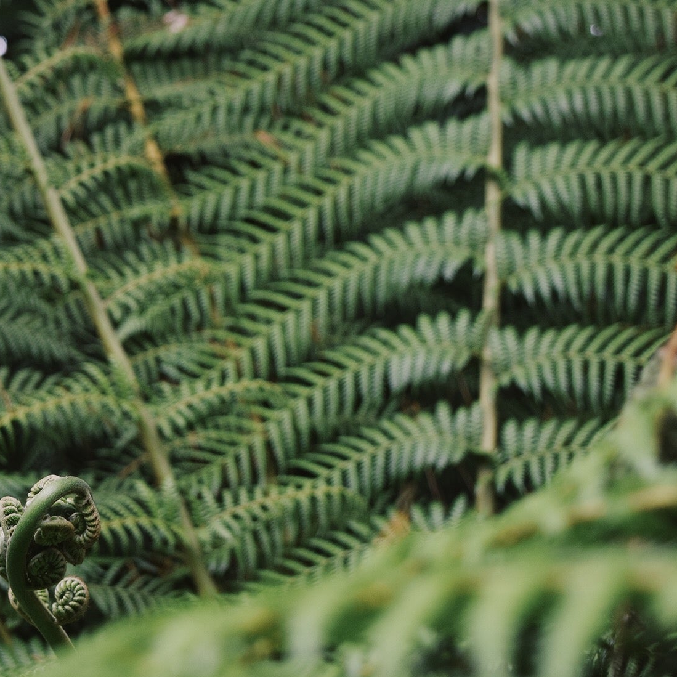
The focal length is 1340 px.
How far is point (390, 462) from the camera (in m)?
1.38
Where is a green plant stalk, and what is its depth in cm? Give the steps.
Pixel: (22, 557)
Opposite edges: (47, 486), (48, 645)
Apparent span = sqrt((48 - 47)**2 + (645 - 486)**2) = 159 px
Physical span ~ 10.7 cm
Distance from the camera = focal length * physical span / apparent span = 1340 * 10.7 / 159 = 90.2 cm
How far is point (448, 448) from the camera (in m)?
1.36
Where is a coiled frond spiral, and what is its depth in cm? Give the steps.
Pixel: (47, 547)
Opposite edges: (47, 638), (53, 475)
Apparent span = sqrt((53 - 47)**2 + (638 - 475)**2) = 163 px
Physical span ~ 11.3 cm
Distance from the camera = focal length * physical span / apparent span = 1340 * 11.3 / 163 = 92.9 cm
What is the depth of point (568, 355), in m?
1.38
